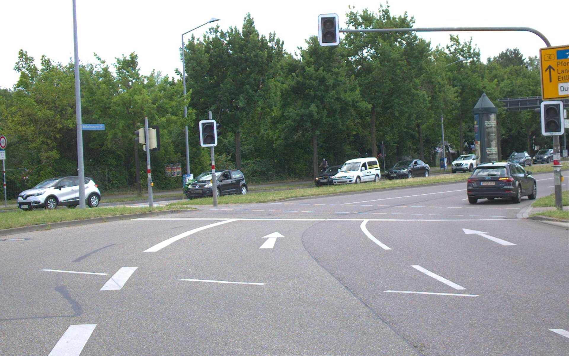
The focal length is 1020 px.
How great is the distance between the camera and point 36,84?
54.5 metres

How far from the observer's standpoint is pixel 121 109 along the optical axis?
54.5 meters

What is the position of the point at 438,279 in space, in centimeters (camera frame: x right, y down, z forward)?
(199, 133, 1297)

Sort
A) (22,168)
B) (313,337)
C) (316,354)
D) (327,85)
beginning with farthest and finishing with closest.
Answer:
(327,85)
(22,168)
(313,337)
(316,354)

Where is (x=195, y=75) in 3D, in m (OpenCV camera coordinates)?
(-5.29, -5.92, 61.35)

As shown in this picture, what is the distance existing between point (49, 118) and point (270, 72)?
14.6 meters

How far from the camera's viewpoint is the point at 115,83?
56.7 metres

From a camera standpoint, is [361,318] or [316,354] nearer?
[316,354]

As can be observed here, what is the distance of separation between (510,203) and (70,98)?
29.6 metres

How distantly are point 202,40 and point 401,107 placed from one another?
809 inches

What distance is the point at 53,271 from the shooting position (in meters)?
15.1

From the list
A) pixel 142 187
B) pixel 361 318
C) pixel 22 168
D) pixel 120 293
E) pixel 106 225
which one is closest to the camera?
pixel 361 318

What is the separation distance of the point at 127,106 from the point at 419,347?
47.7 metres

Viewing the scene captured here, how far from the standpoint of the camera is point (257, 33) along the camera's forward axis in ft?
209

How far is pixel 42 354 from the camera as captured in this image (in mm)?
8229

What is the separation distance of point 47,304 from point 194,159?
57692 millimetres

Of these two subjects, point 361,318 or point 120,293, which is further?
point 120,293

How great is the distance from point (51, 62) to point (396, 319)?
174 feet

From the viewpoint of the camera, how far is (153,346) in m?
8.57

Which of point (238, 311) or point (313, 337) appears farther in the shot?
point (238, 311)

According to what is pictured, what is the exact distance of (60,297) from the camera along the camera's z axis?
1205 centimetres

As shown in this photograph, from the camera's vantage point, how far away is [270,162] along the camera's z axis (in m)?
77.4

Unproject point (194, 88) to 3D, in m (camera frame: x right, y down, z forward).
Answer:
(-5.03, -4.86, 57.75)
